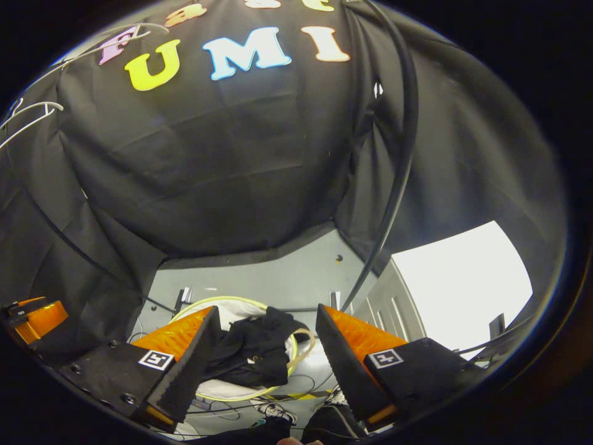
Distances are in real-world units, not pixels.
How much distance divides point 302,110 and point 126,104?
770mm

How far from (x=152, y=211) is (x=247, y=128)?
0.63m

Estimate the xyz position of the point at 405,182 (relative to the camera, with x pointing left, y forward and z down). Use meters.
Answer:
(-0.141, 0.221, -0.057)

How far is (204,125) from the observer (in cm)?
64.3

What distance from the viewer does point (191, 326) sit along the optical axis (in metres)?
0.10

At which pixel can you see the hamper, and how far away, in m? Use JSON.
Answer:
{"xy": [241, 303], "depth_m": 0.484}

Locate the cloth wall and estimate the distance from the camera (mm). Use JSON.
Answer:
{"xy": [217, 173], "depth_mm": 770}

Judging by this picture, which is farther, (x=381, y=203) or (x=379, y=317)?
(x=381, y=203)

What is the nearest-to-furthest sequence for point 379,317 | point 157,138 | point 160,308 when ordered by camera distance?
point 379,317 → point 157,138 → point 160,308

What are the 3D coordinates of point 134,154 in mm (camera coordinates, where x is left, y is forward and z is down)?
(669, 581, -344)

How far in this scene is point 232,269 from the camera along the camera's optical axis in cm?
100.1

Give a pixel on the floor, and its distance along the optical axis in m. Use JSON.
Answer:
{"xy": [266, 277], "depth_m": 0.963}

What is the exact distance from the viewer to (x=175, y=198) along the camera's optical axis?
773mm

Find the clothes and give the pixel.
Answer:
(253, 352)

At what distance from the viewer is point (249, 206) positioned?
914 mm

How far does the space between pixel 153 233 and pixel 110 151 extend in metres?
0.55

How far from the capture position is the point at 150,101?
487mm

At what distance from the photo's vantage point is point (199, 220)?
886 millimetres

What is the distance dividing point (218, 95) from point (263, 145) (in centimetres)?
31.5

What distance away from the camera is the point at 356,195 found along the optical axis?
1034 millimetres

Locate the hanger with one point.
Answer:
(25, 121)

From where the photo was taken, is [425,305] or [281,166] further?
[281,166]
